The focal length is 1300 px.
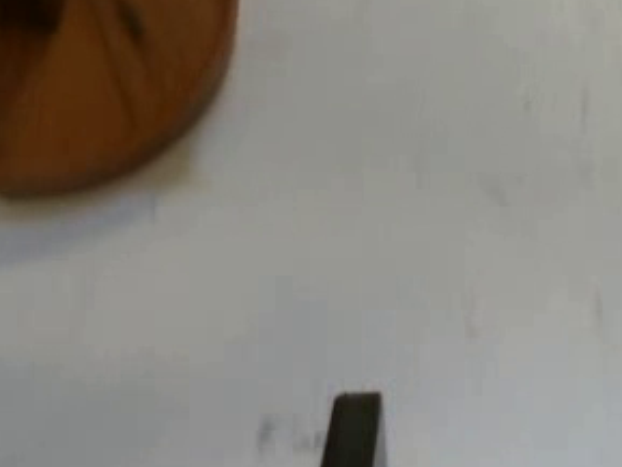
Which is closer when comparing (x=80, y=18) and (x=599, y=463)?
(x=599, y=463)

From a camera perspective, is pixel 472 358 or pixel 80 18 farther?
pixel 80 18

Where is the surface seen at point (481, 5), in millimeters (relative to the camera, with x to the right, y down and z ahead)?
(62, -83, 468)

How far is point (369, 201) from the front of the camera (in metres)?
0.440

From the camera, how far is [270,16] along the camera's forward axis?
0.476m

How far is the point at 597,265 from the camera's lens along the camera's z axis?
421 mm

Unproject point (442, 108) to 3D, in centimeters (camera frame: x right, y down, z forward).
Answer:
(4.6, -4.4, 45.2)

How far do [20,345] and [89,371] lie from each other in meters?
0.025

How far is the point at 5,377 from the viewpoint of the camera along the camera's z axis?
0.428 meters

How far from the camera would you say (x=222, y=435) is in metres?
0.412

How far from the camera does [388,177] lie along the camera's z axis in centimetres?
44.3

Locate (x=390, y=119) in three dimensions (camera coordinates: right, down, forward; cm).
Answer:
(2.8, -4.0, 45.2)

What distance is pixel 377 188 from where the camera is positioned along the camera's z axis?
0.441m

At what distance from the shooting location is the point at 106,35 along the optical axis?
1.510 feet

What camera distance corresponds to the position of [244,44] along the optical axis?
0.472 metres

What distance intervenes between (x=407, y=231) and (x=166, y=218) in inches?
3.21

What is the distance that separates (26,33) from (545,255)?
19.6cm

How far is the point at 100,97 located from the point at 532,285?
0.524ft

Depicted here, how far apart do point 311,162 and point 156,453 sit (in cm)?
11.0

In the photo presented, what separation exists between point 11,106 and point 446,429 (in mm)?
184

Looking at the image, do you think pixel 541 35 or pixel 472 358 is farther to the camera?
pixel 541 35
